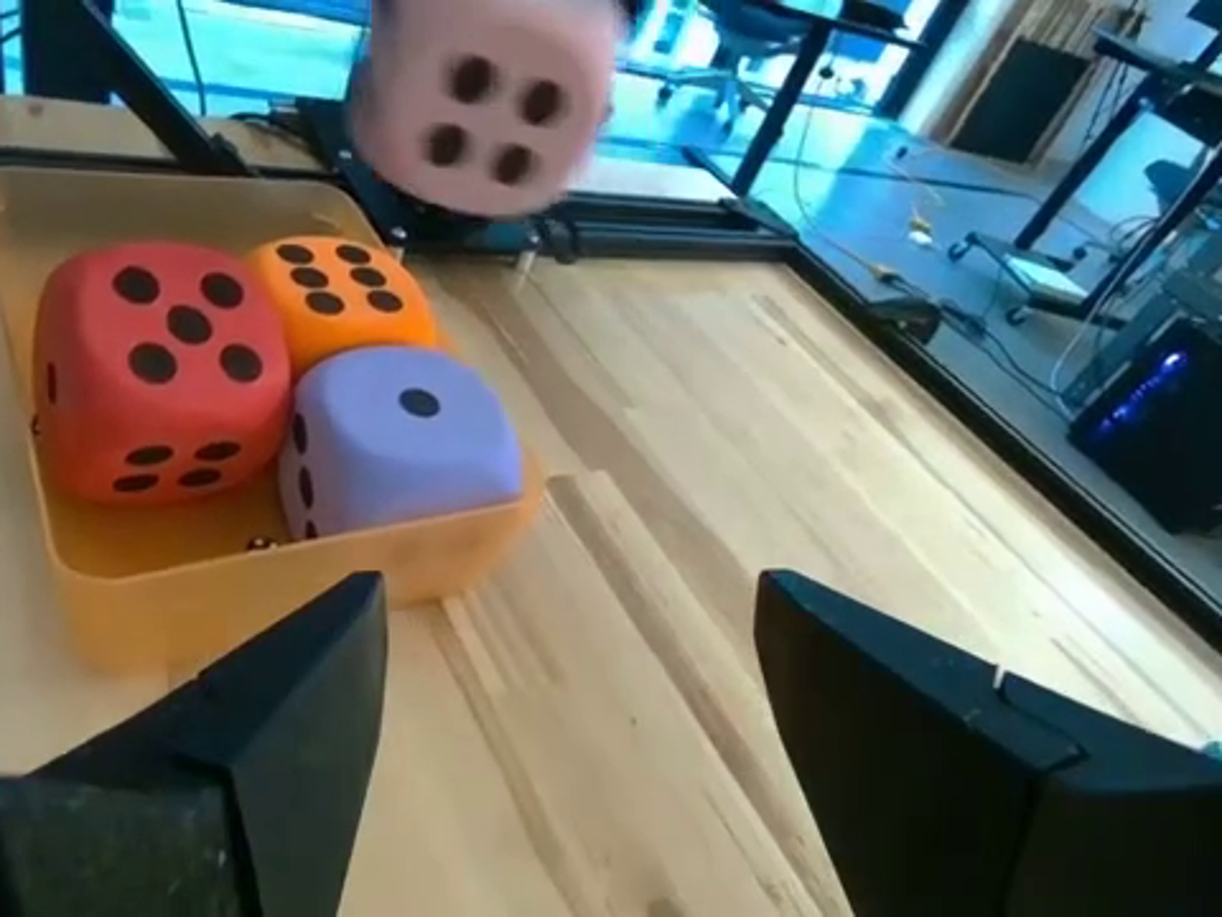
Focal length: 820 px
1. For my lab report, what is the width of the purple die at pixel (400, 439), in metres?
Approximately 0.095 m.
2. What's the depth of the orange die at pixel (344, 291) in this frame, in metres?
It's roughly 0.360 m from the lens.
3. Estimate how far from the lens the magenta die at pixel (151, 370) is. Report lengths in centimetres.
Depth: 29.3 cm.
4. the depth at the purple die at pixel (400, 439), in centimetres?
Looks like 30.9 cm.
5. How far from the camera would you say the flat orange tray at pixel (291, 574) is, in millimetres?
It's 286 mm away.
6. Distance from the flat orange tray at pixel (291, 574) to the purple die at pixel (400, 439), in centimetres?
roughly 6.4 cm
